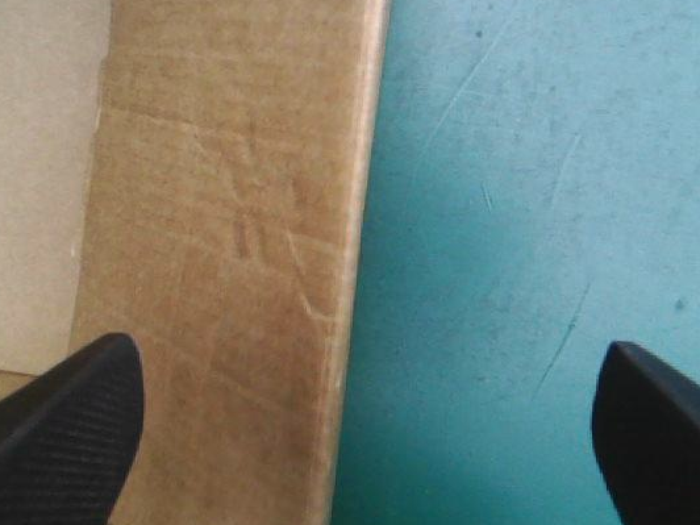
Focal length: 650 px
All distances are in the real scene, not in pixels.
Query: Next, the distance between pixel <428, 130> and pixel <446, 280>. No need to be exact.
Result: I'd say 5 cm.
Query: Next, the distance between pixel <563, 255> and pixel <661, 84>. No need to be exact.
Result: I'd say 7 cm.
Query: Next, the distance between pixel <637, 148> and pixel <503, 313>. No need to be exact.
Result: I'd say 7 cm.
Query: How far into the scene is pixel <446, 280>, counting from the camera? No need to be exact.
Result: Maybe 23 cm.
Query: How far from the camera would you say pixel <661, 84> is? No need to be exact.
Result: Approximately 21 cm.
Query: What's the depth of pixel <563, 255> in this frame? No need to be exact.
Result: Maybe 23 cm.
